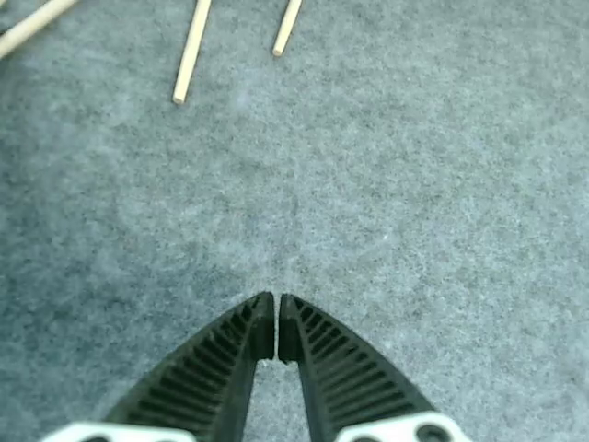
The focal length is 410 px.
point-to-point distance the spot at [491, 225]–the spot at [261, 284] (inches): 4.6
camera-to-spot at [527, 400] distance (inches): 7.0
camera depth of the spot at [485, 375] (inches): 7.0
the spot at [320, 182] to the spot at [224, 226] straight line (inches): 2.0
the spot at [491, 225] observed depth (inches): 8.1
